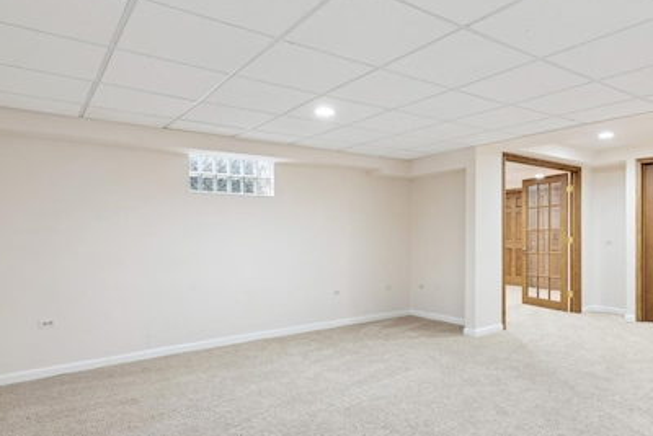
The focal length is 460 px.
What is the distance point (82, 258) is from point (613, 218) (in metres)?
7.09

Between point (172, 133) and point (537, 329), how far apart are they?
503cm

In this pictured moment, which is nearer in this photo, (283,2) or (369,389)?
(283,2)

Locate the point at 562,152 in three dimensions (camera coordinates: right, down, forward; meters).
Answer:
(3.40, -0.94, 6.35)

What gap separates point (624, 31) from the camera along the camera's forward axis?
2289 millimetres

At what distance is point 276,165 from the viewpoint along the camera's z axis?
591 centimetres

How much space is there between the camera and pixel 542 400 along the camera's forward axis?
345 centimetres

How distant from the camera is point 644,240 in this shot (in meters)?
6.21

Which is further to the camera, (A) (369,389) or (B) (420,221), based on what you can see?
(B) (420,221)

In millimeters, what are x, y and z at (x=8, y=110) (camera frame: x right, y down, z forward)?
(-2620, -896, 4104)

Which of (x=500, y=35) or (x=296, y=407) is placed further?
(x=296, y=407)

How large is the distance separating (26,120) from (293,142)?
98.2 inches

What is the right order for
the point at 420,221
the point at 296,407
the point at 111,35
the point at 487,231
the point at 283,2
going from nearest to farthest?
the point at 283,2 < the point at 111,35 < the point at 296,407 < the point at 487,231 < the point at 420,221

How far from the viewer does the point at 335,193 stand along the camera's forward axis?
635cm

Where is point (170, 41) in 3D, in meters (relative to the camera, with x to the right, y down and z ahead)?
(-0.85, -0.98, 2.65)

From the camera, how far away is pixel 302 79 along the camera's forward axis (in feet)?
10.4

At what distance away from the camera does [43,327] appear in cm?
448

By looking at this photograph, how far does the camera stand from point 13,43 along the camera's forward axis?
2.75 m

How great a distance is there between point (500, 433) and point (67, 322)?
396 cm

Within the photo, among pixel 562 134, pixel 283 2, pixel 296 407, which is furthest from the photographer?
pixel 562 134

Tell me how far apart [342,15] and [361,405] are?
273 centimetres

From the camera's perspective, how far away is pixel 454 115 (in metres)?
4.04

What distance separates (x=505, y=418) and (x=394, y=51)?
2.59m
